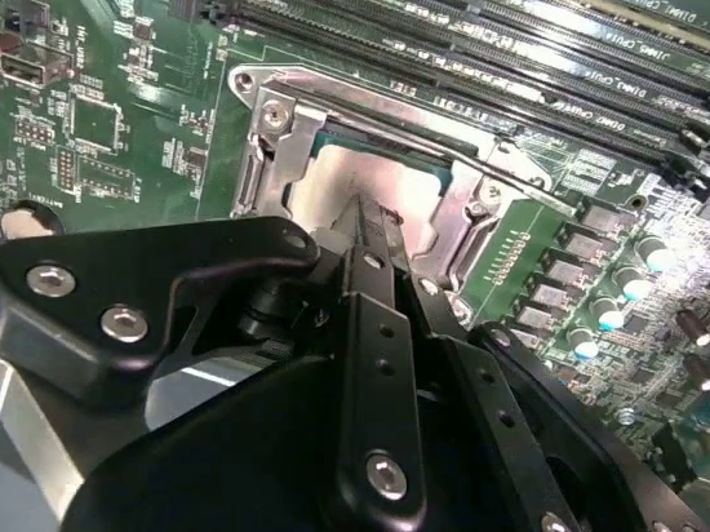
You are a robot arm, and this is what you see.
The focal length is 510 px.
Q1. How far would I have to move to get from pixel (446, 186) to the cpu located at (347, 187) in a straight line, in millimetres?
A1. Close to 30 mm.

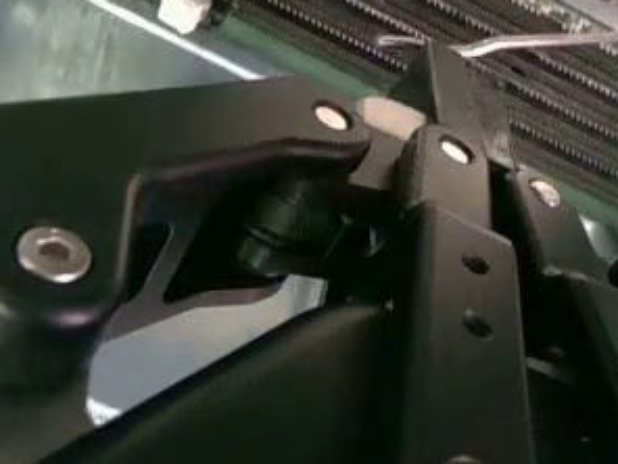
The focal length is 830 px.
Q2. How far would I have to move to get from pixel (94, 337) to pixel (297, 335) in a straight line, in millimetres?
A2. Close to 20 mm.

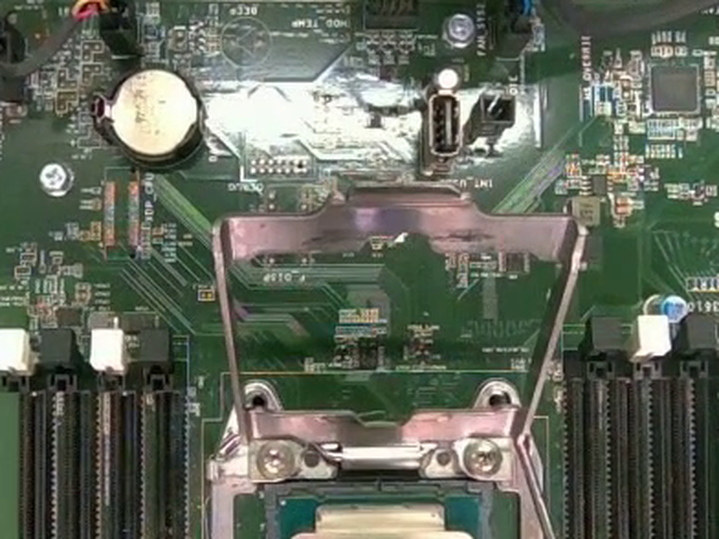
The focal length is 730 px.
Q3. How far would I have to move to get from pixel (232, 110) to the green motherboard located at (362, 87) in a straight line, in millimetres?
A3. Close to 32 mm.

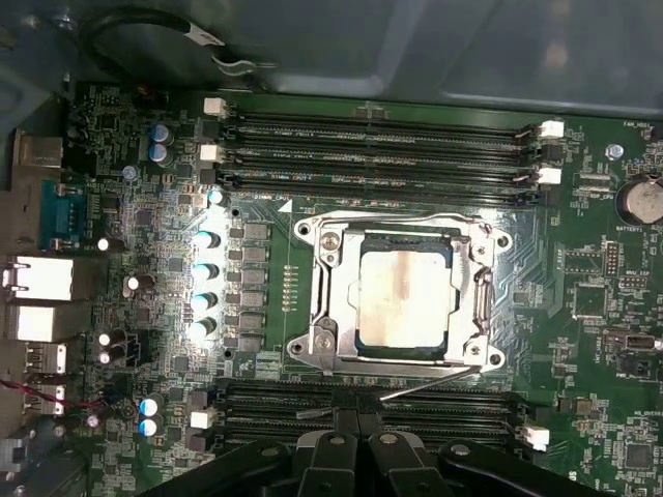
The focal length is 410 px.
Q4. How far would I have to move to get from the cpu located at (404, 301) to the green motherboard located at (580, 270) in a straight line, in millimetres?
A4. Close to 90 mm.

